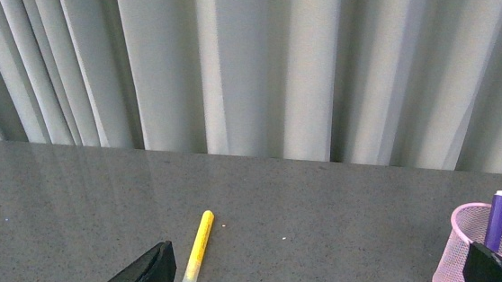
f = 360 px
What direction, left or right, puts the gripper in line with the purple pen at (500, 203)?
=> right
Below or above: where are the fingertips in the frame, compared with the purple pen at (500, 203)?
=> below
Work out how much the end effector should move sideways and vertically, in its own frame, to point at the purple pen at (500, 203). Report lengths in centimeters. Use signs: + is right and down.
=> (22.0, 13.8)
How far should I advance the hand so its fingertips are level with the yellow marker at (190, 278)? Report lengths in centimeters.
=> 22.1
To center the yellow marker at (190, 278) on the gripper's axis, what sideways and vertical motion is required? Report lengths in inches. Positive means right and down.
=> (-4.5, 9.1)
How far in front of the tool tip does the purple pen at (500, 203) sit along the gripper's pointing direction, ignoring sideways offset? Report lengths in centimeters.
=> 23.5
